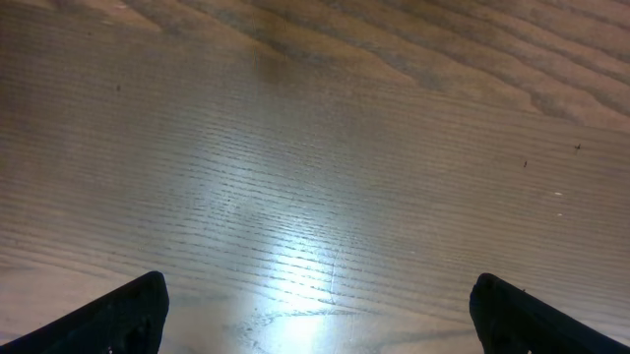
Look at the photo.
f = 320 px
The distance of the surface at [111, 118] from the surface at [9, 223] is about 4.4 in.
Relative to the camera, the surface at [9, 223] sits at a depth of 8.8 in.
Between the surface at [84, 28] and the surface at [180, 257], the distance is 6.4 in.
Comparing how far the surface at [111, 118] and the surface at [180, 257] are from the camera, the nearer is the surface at [111, 118].
